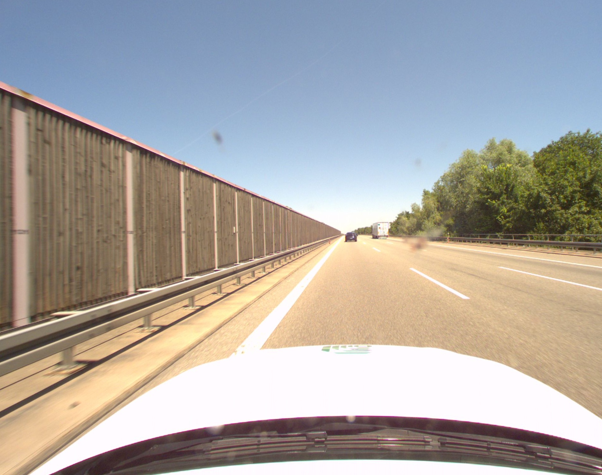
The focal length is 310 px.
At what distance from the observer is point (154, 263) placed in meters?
7.31

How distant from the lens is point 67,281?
524 cm

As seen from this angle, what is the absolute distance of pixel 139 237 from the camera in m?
6.82

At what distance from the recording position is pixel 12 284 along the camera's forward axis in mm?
4457

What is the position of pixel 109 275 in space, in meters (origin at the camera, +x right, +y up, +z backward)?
(-3.28, -0.65, -5.98)

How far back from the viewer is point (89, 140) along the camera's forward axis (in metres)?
5.66

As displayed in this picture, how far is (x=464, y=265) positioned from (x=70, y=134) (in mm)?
13751

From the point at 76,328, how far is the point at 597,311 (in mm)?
7925

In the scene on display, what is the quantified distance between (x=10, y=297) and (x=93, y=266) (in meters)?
1.30

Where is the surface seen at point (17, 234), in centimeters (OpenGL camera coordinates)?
(-358, 4, -454)

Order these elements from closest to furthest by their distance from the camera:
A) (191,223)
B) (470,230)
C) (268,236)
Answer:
(191,223) → (268,236) → (470,230)

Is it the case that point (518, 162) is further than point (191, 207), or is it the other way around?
point (518, 162)

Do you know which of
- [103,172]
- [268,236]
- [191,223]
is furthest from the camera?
[268,236]

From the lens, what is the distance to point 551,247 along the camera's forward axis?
19269mm

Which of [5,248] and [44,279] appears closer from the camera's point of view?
[5,248]

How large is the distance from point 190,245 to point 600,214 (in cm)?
2960

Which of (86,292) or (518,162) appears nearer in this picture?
(86,292)

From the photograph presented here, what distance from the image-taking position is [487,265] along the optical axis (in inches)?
539

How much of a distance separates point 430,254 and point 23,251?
20.5 meters

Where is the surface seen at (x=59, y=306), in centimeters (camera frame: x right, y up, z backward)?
(-345, -99, -511)

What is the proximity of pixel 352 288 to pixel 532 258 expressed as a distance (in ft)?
44.7

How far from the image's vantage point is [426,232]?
62390mm

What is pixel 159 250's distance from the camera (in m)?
7.44
